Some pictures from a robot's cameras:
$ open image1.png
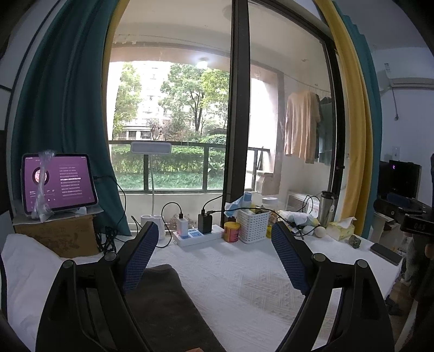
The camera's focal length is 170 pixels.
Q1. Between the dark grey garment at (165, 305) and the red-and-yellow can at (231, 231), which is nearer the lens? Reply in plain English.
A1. For the red-and-yellow can at (231, 231) versus the dark grey garment at (165, 305), closer to the camera is the dark grey garment.

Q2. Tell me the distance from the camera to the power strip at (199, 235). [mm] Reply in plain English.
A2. In camera coordinates, the power strip at (199, 235) has a depth of 557mm.

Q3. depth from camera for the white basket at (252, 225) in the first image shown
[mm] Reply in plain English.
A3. Relative to the camera, the white basket at (252, 225) in the first image shown sits at a depth of 548mm.

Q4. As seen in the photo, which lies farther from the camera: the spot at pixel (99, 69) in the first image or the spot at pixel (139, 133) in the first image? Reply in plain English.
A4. For the spot at pixel (99, 69) in the first image versus the spot at pixel (139, 133) in the first image, the deeper object is the spot at pixel (139, 133) in the first image.

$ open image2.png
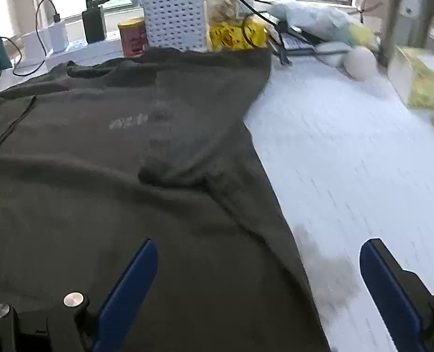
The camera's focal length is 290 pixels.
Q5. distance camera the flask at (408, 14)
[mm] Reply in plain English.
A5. The photo places the flask at (408, 14) at a depth of 268mm.

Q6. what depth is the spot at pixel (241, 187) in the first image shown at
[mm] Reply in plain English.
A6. From where the picture was taken, the spot at pixel (241, 187) in the first image shown is about 679mm away.

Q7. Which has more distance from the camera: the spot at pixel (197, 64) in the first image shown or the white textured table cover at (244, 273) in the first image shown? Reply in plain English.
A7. Of the white textured table cover at (244, 273) in the first image shown and the spot at pixel (197, 64) in the first image shown, the camera is farther from the spot at pixel (197, 64) in the first image shown.

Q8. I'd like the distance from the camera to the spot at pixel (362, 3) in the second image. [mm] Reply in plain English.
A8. The estimated depth of the spot at pixel (362, 3) in the second image from the camera is 1530mm.

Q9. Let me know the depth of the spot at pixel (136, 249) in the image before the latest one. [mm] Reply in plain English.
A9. The estimated depth of the spot at pixel (136, 249) in the image before the latest one from the camera is 79mm.

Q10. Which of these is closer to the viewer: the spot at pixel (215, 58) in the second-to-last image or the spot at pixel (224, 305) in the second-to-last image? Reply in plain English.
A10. Of the spot at pixel (215, 58) in the second-to-last image and the spot at pixel (224, 305) in the second-to-last image, the shallower in depth is the spot at pixel (224, 305) in the second-to-last image.

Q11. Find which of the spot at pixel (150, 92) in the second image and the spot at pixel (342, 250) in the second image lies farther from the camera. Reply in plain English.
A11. Between the spot at pixel (150, 92) in the second image and the spot at pixel (342, 250) in the second image, the greater distance from the camera belongs to the spot at pixel (150, 92) in the second image.

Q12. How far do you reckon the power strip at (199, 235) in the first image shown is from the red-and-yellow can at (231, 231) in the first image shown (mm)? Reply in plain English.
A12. The estimated distance from the red-and-yellow can at (231, 231) in the first image shown to the power strip at (199, 235) in the first image shown is 113mm.

